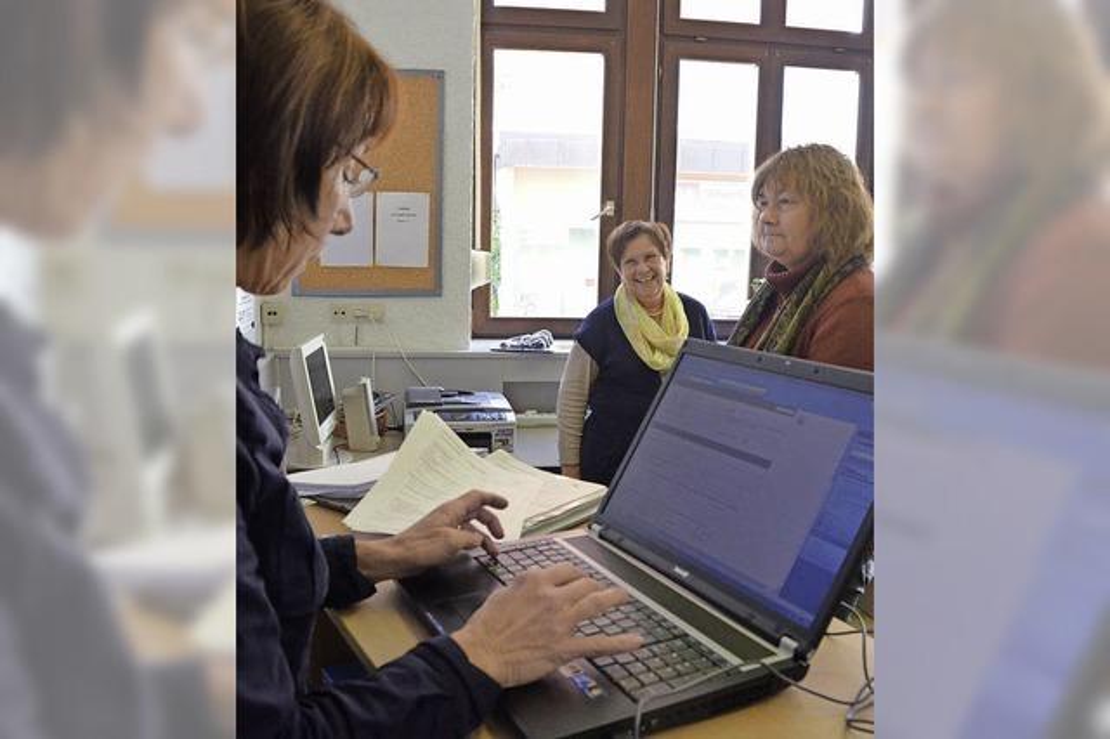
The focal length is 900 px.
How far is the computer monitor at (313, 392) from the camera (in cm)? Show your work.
Edge pixels: (313, 338), (318, 450)
Real span ≈ 31.0 cm
Span in the image = √((318 − 313)² + (450 − 338)²) = 112 px
Distance from the camera = focal length × real span ÷ span in the image = 900 × 31.0 ÷ 112 = 249.1 cm
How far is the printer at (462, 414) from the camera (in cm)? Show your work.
Edge pixels: (403, 414), (516, 423)
Real span ≈ 37.4 cm
Span in the image = √((516 − 403)² + (423 − 414)²) = 113 px
Distance from the camera = focal length × real span ÷ span in the image = 900 × 37.4 ÷ 113 = 297.9 cm
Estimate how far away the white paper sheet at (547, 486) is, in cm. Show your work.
Edge pixels: (485, 459), (600, 500)
Real span ≈ 20.2 cm
Span in the image = √((600 − 485)² + (500 − 459)²) = 122 px
Distance from the camera = focal length × real span ÷ span in the image = 900 × 20.2 ÷ 122 = 149.0 cm
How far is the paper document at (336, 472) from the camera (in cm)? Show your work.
Edge pixels: (288, 478), (395, 455)
Real span ≈ 20.9 cm
Span in the image = √((395 − 288)² + (478 − 455)²) = 109 px
Distance from the camera = focal length × real span ÷ span in the image = 900 × 20.9 ÷ 109 = 172.6 cm
